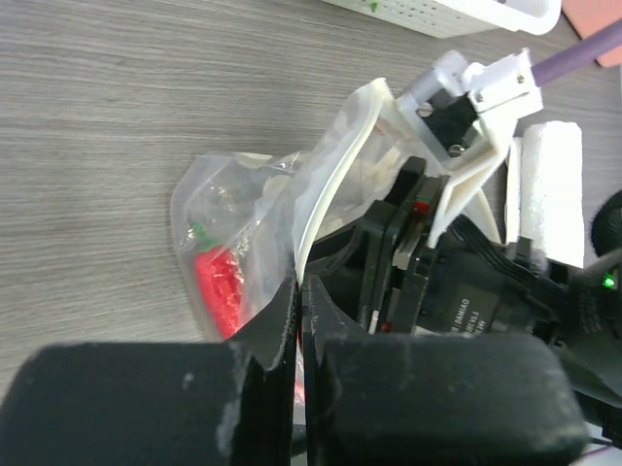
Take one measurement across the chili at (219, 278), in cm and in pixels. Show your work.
Physical size ≈ 3.1 cm
Edges: (197, 283), (239, 274)
Apparent size = √((239 - 197)² + (283 - 274)²) = 43 px
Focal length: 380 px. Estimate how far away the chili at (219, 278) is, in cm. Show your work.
Distance = focal length · physical size / apparent size = 380 · 3.1 / 43 = 27.4 cm
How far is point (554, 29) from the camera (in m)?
0.525
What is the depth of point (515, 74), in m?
0.129
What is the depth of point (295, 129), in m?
0.324
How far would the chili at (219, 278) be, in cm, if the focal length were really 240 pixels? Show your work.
Distance = focal length · physical size / apparent size = 240 · 3.1 / 43 = 17.3 cm
